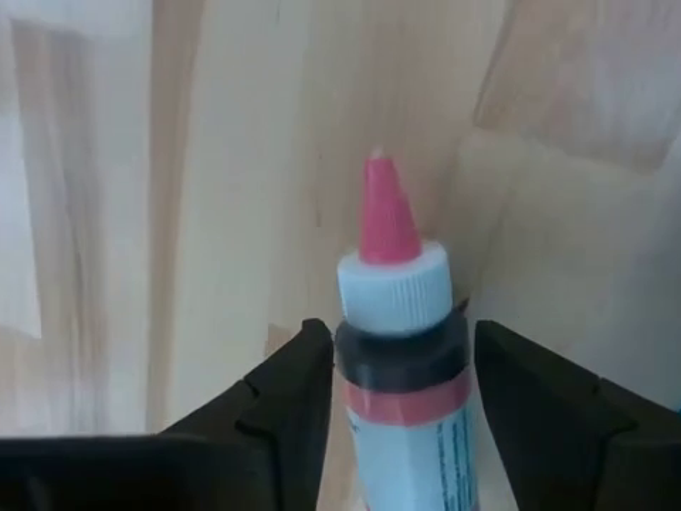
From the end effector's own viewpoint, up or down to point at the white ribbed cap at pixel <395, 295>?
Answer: Up.
